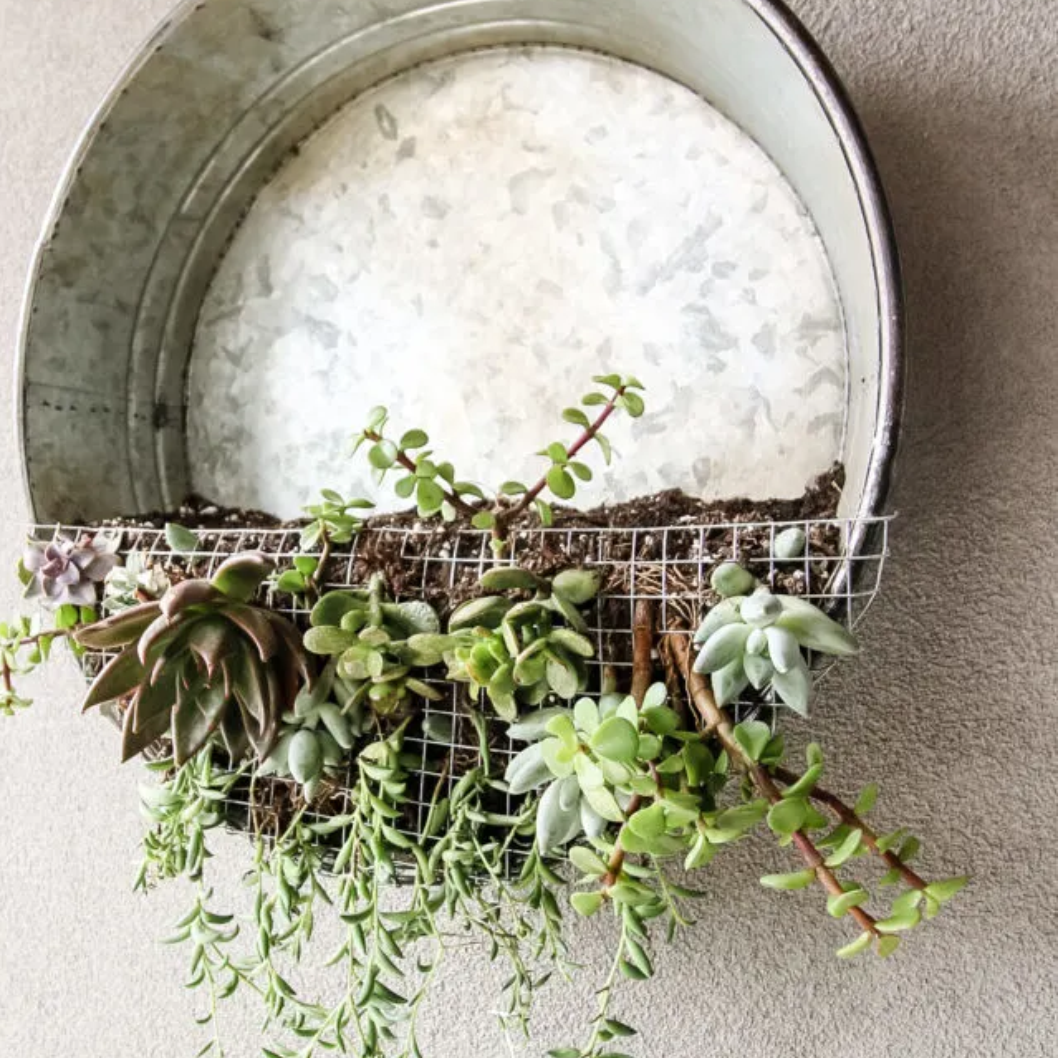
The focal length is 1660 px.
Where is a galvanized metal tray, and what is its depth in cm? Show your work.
Location: (467, 221)
Edges: (40, 254), (881, 192)
Size in the image = √((881 - 40)² + (254 - 192)²) = 843 px
Physical size ≈ 43.2 cm
Depth = focal length · physical size / size in the image = 1660 · 43.2 / 843 = 85.1 cm
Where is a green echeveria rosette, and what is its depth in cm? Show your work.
Location: (520, 639)
Edges: (451, 678), (600, 586)
Size in the image = √((600 - 451)² + (678 - 586)²) = 175 px
Physical size ≈ 7.2 cm
Depth = focal length · physical size / size in the image = 1660 · 7.2 / 175 = 68.3 cm
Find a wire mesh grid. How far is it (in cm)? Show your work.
Location: (457, 577)
Edges: (90, 664), (884, 557)
Size in the image = √((884 - 90)² + (664 - 557)²) = 801 px
Physical size ≈ 34.8 cm
Depth = focal length · physical size / size in the image = 1660 · 34.8 / 801 = 72.1 cm
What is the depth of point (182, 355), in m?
0.944
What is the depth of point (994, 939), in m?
0.763
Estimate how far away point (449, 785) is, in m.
0.737
